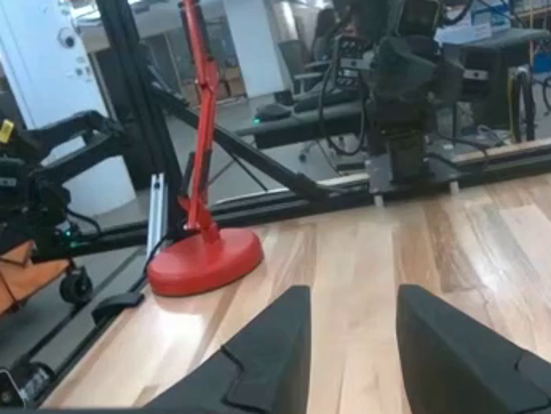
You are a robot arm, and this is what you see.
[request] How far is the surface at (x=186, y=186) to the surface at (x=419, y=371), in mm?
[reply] Around 650 millimeters.
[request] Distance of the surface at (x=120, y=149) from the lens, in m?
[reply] Around 0.875 meters.
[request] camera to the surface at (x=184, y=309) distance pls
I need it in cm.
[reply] Around 58.0 centimeters.
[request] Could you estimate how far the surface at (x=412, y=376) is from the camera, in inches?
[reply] Around 3.7 inches.
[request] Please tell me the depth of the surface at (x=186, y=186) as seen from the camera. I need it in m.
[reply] Around 0.720 meters.
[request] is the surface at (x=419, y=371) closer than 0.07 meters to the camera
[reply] No.
